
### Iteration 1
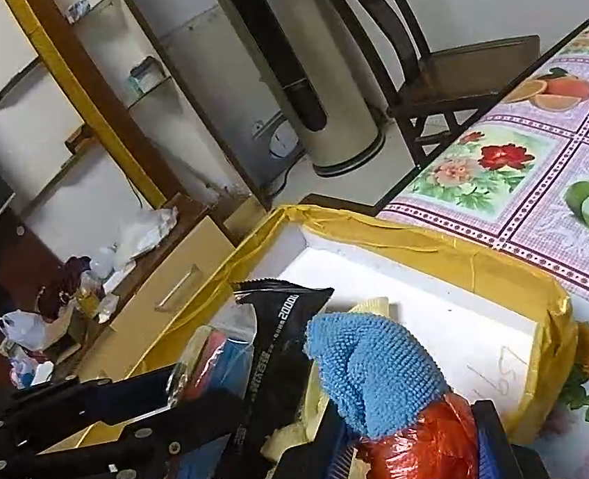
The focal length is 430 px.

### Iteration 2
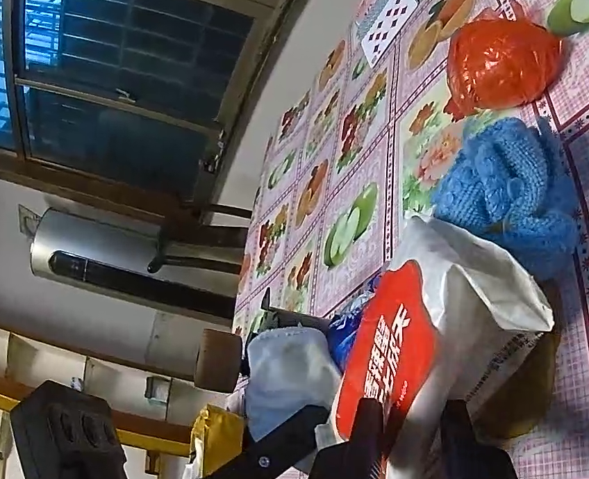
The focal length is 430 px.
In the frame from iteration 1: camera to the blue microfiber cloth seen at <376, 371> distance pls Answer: The depth is 0.3 feet.
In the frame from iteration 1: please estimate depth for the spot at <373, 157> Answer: Depth: 6.5 feet.
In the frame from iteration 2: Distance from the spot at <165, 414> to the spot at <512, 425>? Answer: 7.6 feet or so.
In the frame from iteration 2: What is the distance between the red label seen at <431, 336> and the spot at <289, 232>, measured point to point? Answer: They're about 1.4 feet apart.
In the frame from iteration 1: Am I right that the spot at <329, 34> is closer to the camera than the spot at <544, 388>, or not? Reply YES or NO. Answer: NO
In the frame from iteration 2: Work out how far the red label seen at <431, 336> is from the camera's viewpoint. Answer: Estimated at 0.3 feet.
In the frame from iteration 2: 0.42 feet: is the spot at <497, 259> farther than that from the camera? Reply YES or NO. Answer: NO
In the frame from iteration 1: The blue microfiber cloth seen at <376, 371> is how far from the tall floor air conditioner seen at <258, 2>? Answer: About 5.7 feet.
